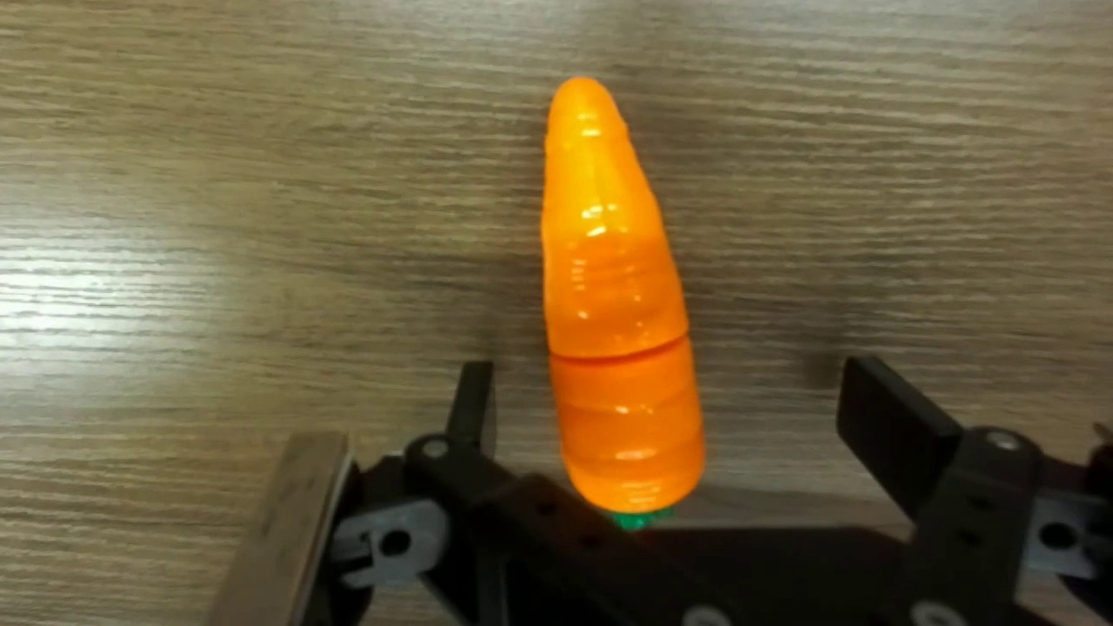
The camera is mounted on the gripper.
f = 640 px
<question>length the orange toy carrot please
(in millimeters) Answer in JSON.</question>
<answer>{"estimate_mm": 99}</answer>
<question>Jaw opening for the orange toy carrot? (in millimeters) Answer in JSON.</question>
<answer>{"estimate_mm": 31}</answer>
